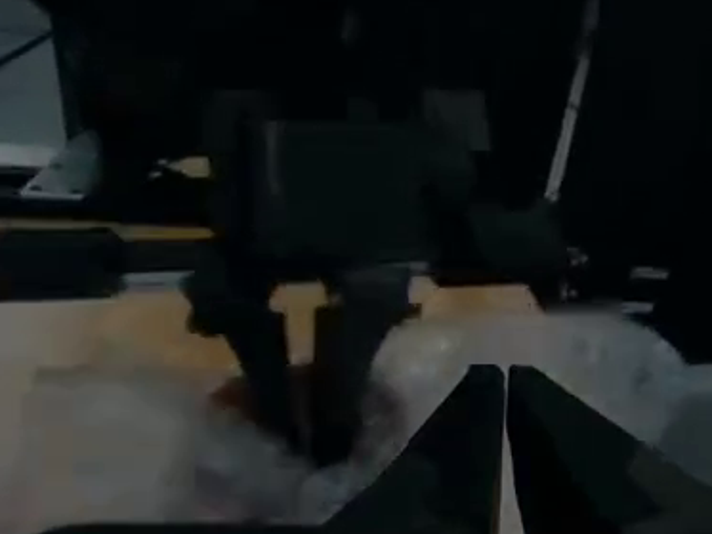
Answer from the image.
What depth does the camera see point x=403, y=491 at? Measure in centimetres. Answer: Approximately 6.1 centimetres.
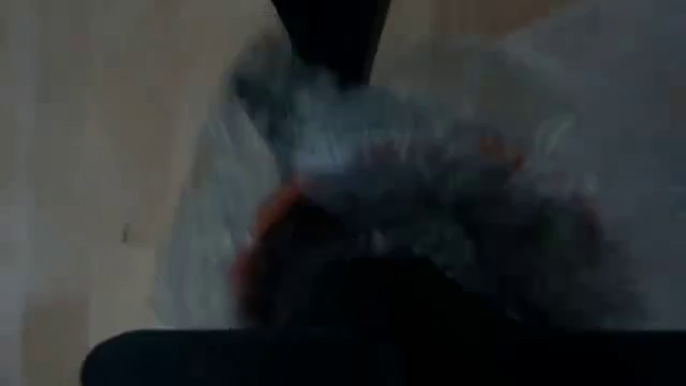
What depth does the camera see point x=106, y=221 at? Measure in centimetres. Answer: Approximately 19.5 centimetres.
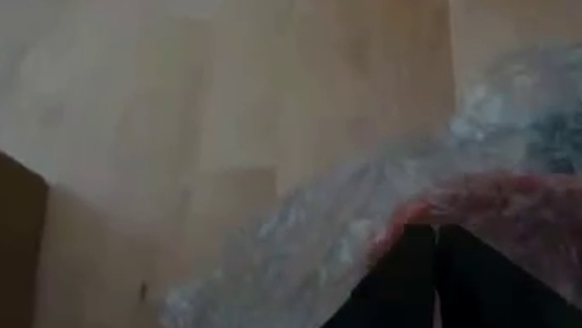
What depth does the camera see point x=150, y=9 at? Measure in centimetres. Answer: Approximately 34.9 centimetres.
